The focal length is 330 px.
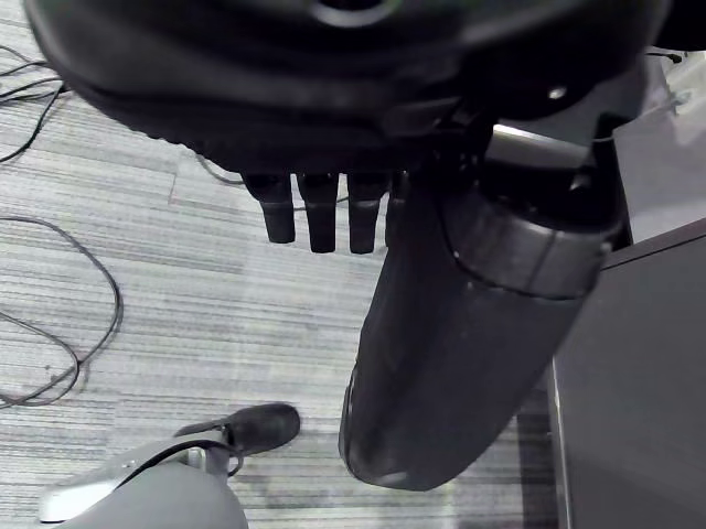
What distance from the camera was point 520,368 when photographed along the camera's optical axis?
0.070 meters

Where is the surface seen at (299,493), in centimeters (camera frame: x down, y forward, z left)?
(36.2, 56.4, 11.4)

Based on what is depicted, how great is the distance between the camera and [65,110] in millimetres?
643

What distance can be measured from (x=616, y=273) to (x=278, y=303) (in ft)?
1.730

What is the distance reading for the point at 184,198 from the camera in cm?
65.6

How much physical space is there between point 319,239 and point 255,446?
49.7 cm

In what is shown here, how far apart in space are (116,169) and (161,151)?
0.285 ft

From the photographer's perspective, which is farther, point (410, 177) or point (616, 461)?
point (616, 461)

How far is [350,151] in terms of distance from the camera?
6.4 cm

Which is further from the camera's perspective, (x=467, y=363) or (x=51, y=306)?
(x=51, y=306)

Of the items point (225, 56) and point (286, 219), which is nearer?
point (225, 56)

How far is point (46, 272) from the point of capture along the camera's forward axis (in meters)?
0.560

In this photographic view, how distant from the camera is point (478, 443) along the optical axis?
0.272 ft

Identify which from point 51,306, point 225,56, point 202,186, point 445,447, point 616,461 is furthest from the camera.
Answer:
point 202,186

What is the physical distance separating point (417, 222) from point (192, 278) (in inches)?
25.26

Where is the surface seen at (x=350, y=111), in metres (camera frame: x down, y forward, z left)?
(-0.025, 0.052, 0.003)

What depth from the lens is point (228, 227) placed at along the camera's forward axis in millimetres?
662

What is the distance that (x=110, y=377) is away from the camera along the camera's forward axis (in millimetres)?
543

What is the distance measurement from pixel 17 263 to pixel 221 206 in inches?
13.14

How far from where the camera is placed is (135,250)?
60.4cm

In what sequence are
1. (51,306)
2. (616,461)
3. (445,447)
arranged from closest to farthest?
1. (445,447)
2. (616,461)
3. (51,306)

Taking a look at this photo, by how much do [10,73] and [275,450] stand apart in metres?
0.868

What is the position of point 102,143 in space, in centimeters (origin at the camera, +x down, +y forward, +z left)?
(-25.6, 64.6, 51.0)
